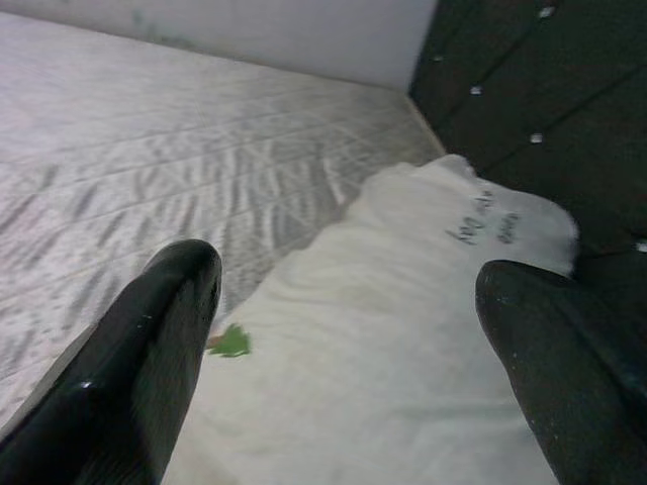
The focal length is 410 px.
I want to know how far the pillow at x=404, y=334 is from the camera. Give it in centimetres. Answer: Its depth is about 34cm.
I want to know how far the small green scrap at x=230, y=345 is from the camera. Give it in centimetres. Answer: Its depth is about 35cm.
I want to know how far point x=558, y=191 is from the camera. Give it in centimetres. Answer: Its depth is about 67cm.
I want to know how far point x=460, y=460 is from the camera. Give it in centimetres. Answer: Its depth is about 28cm.
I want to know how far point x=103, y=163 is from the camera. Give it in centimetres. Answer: Its depth is about 71cm.
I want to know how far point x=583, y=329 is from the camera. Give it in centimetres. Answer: Its depth is about 7cm.
